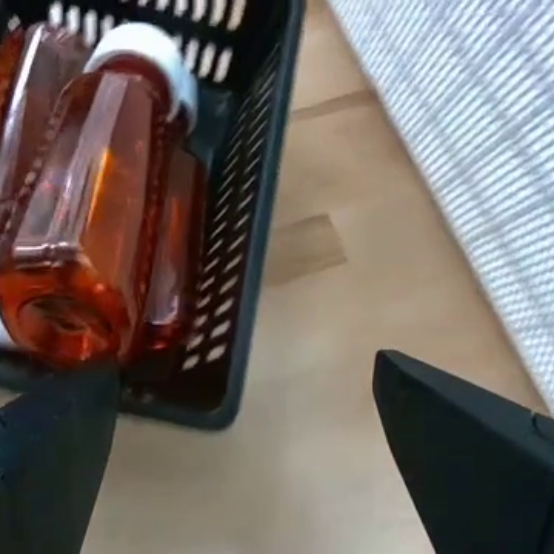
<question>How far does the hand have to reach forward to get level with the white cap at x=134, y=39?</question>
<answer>0.070 m</answer>
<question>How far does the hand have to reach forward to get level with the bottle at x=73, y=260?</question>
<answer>0.011 m</answer>
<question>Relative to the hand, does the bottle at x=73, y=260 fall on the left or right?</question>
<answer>left</answer>
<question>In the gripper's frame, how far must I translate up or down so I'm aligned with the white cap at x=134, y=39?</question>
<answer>up: 0.073 m</answer>
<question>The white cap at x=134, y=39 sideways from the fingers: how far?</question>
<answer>left: 0.032 m</answer>
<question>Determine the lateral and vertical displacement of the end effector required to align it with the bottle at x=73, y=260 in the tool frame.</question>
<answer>left: 0.040 m, up: 0.021 m</answer>
